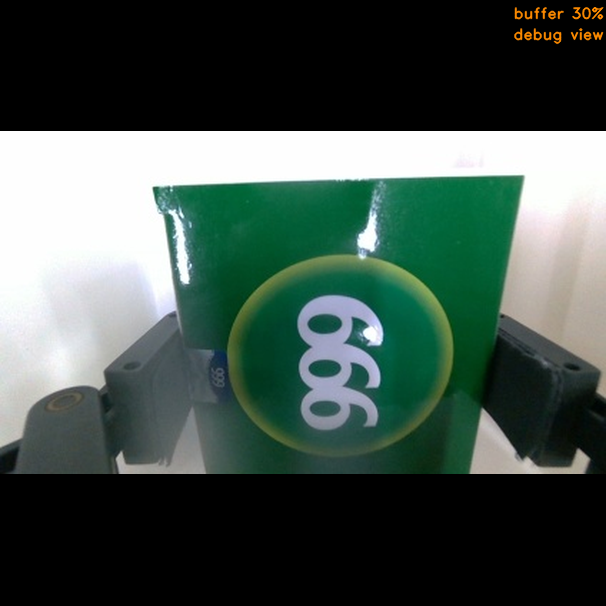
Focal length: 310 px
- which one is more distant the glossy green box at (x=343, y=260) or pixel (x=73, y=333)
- I think pixel (x=73, y=333).
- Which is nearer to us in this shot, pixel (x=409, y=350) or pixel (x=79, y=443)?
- Pixel (x=79, y=443) is nearer the lens.
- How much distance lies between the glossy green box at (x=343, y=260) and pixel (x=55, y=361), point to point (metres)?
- Around 0.187 metres.
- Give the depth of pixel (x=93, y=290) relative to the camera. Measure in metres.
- About 0.162 metres from the camera.
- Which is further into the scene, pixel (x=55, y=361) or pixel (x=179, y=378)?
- My answer is pixel (x=55, y=361).
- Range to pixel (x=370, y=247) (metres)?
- Maybe 0.067 metres.
